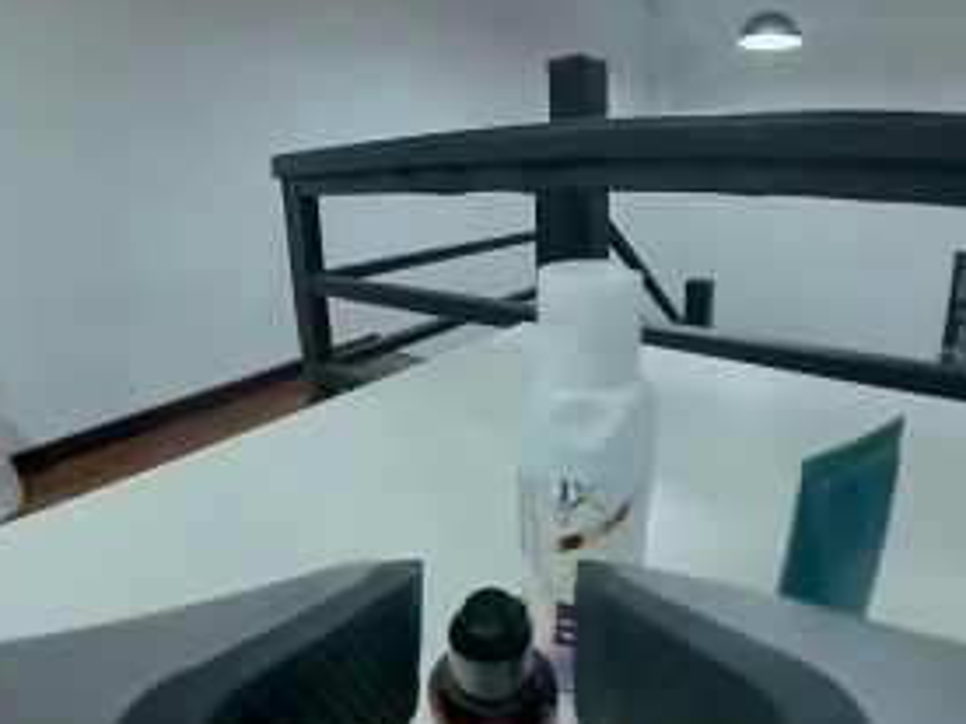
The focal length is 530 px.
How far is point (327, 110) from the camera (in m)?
2.393
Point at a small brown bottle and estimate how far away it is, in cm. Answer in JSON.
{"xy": [495, 694], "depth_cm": 10.8}
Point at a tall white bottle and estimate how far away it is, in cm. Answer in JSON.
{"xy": [586, 421], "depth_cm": 13.0}
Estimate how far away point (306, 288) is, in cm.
95.8
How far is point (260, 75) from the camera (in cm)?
209.8
